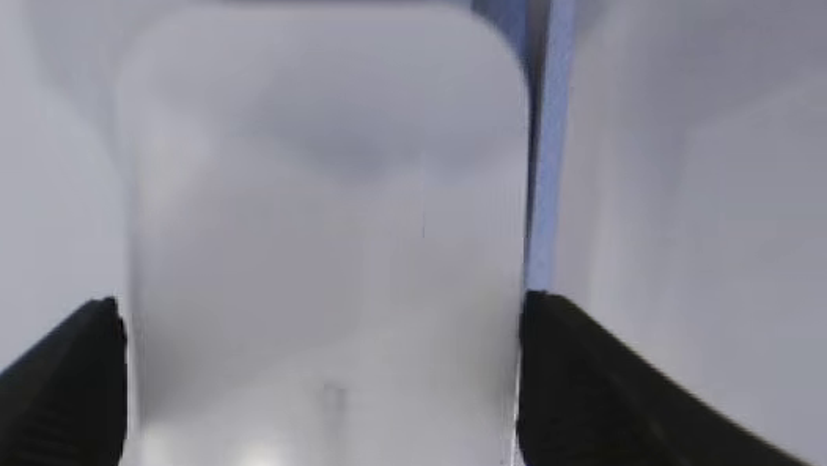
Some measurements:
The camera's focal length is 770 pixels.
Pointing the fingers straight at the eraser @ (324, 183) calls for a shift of 0.001 meters to the right and 0.025 meters up.
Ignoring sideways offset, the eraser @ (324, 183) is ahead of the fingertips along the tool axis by 0.008 meters.
